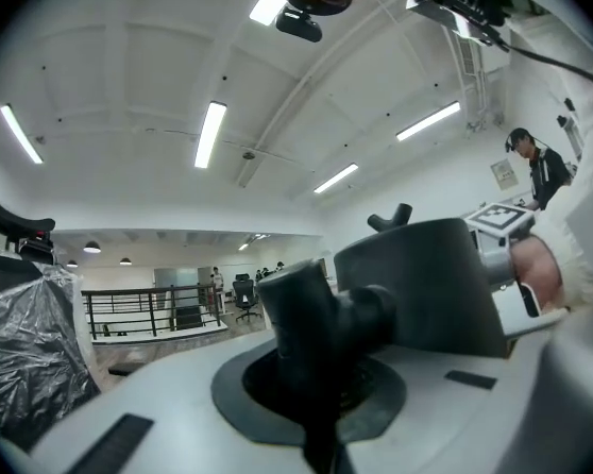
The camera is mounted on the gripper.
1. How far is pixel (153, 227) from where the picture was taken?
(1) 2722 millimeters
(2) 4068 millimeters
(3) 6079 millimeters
1
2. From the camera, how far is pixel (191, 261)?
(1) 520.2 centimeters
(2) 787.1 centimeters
1
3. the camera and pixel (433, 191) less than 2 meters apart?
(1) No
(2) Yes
1
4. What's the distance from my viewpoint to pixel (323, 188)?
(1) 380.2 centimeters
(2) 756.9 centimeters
1
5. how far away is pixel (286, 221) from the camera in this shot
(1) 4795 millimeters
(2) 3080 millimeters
1
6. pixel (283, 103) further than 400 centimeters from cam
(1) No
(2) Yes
1
